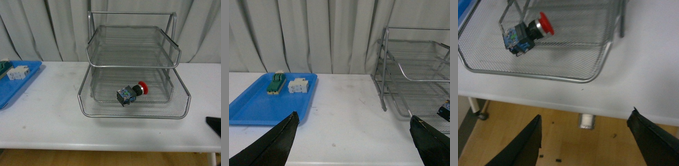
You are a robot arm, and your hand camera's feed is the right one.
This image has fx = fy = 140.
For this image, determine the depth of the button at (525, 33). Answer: The estimated depth of the button at (525, 33) from the camera is 0.215 metres.
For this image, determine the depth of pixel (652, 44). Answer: The estimated depth of pixel (652, 44) from the camera is 0.292 metres.
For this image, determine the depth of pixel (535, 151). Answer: The estimated depth of pixel (535, 151) from the camera is 0.085 metres.
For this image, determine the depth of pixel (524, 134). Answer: The estimated depth of pixel (524, 134) from the camera is 0.079 metres.
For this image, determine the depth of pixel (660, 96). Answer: The estimated depth of pixel (660, 96) from the camera is 0.243 metres.
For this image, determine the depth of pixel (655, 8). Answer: The estimated depth of pixel (655, 8) from the camera is 0.333 metres.
